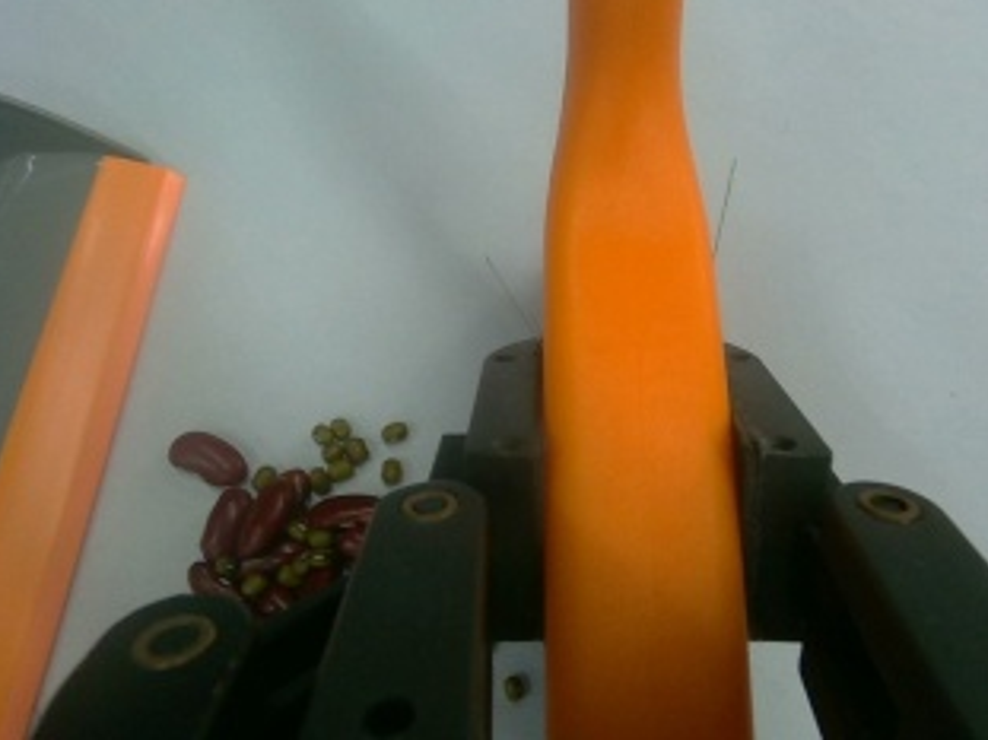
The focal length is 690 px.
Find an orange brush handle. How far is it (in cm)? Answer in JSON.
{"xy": [646, 620], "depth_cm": 7.3}
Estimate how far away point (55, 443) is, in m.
0.133
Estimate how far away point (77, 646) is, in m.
0.130
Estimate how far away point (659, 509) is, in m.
0.078
